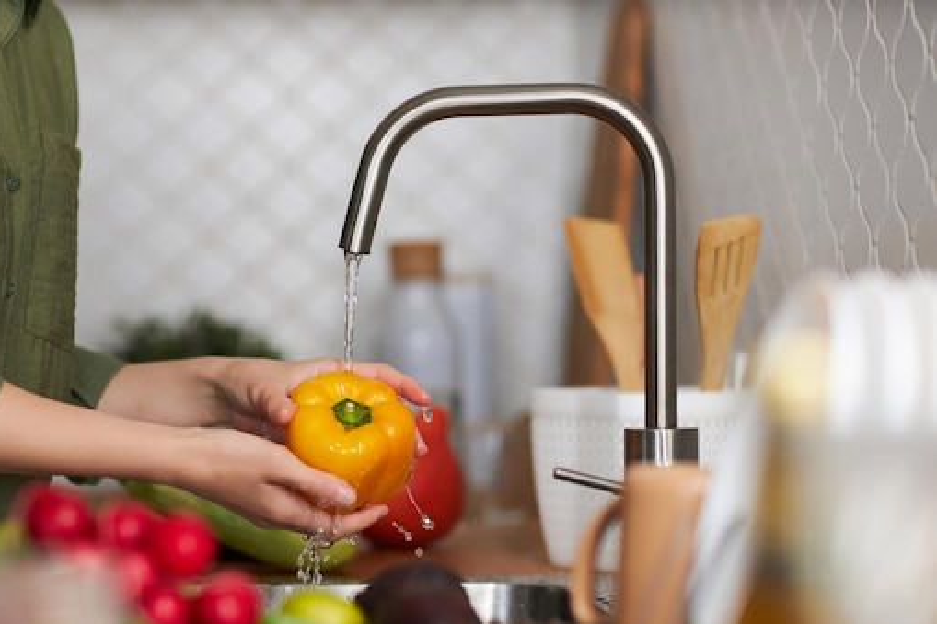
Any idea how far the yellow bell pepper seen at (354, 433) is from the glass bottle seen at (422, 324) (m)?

0.79

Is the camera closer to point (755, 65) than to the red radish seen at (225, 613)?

No.

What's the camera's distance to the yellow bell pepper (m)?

1.55

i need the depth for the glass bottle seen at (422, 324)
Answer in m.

2.33

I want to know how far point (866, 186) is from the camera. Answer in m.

1.65

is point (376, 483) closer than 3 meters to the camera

Yes.

